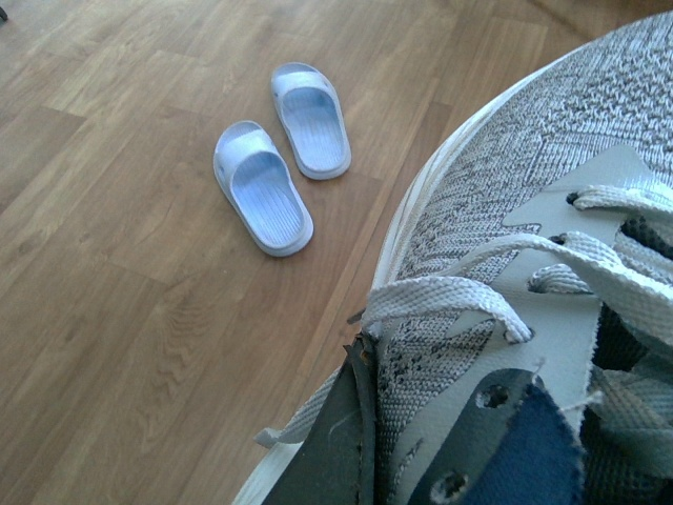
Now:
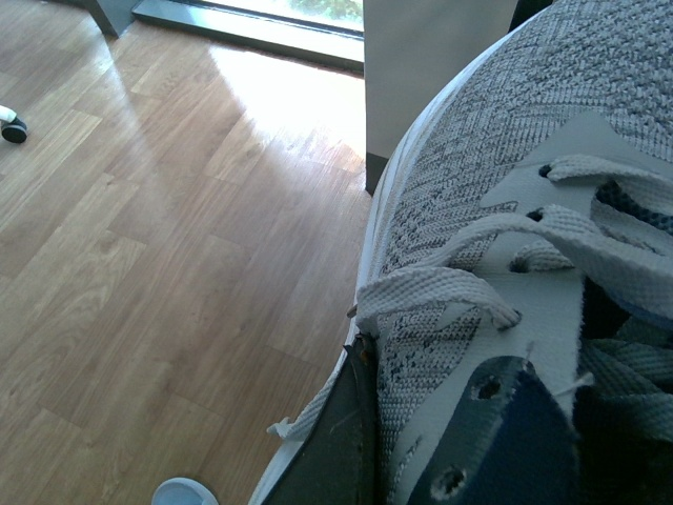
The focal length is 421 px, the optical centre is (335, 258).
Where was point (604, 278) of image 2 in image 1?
on the gripper
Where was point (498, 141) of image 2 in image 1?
moved
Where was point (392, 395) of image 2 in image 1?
on the gripper
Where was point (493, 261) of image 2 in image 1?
moved
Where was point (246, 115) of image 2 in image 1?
hidden
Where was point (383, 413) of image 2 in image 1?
on the gripper
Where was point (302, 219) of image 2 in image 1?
hidden
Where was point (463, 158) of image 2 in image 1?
moved
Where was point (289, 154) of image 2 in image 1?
hidden
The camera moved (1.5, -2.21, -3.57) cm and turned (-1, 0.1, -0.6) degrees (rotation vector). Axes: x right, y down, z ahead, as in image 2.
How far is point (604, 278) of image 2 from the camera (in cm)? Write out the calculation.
Match in image 1: it moves with the camera, so can't triangulate
Depth by eye ≈ 7.4 cm
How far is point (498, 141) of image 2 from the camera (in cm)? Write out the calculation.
Match in image 1: it moved, so can't triangulate
Depth by eye ≈ 10.6 cm
